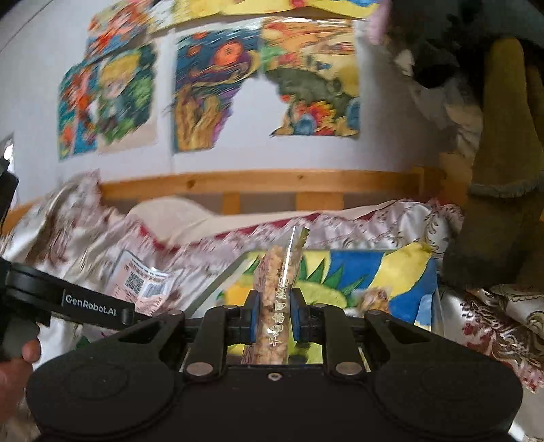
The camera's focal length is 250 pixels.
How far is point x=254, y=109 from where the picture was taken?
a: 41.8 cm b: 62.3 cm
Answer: b
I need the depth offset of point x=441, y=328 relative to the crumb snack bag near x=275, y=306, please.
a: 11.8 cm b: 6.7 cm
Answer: a
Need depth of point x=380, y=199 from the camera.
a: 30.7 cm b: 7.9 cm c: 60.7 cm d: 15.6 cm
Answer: c
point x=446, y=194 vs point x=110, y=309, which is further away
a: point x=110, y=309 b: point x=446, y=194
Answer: b
